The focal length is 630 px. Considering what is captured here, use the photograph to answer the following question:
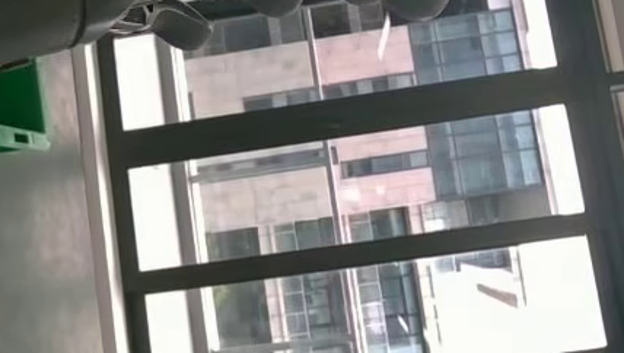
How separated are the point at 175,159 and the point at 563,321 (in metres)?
1.971

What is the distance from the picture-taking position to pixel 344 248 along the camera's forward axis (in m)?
3.008

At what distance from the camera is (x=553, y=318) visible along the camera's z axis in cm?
278.6

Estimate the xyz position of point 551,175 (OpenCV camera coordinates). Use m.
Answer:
(1.070, -0.005, 2.889)

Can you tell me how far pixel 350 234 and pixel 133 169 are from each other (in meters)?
1.186

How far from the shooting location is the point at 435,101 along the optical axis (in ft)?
9.914

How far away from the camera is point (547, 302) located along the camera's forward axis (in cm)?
280.1

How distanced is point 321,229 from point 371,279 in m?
0.331

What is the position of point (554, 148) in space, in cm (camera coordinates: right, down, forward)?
(108.9, -13.0, 290.2)

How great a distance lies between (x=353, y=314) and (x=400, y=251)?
0.362 meters

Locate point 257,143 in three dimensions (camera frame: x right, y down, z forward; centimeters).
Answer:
(-28.1, -16.7, 316.2)

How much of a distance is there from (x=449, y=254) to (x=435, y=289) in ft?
0.564

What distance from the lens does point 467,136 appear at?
2989 millimetres

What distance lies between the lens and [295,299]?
118.45 inches

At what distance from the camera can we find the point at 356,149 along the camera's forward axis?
3.078 meters

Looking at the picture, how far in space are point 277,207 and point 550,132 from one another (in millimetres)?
1313

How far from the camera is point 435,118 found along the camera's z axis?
3.015 m

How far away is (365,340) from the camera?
2918 millimetres
